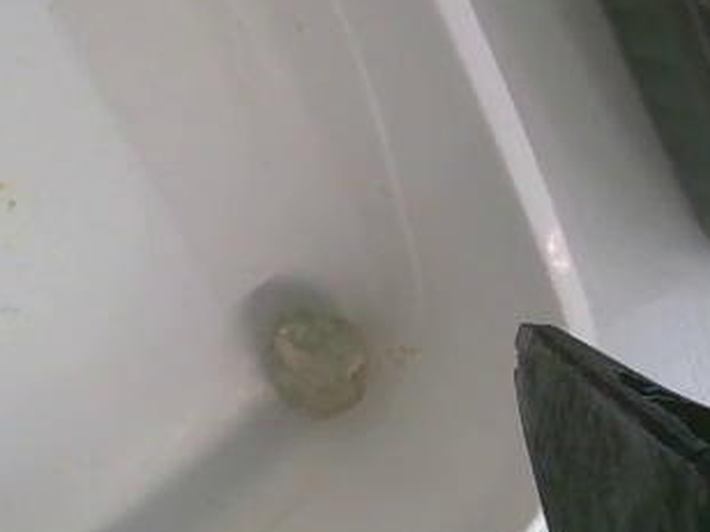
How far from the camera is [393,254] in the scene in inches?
11.05

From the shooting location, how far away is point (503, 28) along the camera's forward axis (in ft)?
0.97

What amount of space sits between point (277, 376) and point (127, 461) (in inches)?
2.09

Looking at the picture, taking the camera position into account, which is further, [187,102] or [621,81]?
[621,81]

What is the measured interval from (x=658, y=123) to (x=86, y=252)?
0.20m

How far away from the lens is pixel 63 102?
24.0 centimetres

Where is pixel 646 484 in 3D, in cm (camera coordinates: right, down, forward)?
(3.2, 2.4, 10.3)

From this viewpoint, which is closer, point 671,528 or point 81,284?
point 671,528

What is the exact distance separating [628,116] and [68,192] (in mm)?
196

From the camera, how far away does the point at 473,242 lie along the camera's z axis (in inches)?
9.68

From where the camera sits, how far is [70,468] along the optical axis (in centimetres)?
26.5

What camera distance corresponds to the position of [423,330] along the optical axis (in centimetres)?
28.5

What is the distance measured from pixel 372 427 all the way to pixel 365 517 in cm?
2.8

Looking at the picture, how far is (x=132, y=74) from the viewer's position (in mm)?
247

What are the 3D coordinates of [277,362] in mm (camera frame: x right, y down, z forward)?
(-24, 29, 273)

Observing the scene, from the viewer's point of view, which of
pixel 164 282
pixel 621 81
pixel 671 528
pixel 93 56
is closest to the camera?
pixel 671 528

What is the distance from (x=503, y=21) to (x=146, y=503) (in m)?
0.19

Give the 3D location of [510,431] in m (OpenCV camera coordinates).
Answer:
(0.042, 0.046, 0.257)

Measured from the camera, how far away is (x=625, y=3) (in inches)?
11.15

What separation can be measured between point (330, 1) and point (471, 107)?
0.05 meters

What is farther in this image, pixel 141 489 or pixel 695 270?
pixel 695 270

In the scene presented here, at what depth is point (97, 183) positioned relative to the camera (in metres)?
0.25

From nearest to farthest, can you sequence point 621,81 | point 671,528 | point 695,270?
point 671,528 < point 621,81 < point 695,270
